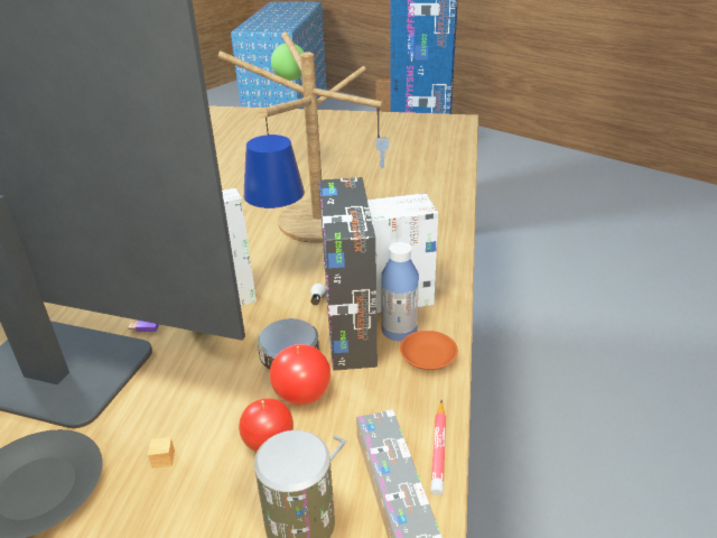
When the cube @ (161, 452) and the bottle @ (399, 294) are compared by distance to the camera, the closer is the cube.
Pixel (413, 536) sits 0.634 meters from the camera.
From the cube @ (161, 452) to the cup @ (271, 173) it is 0.398 meters.
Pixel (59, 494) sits 0.723 meters from the camera.
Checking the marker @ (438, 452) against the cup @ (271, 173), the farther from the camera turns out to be the cup.
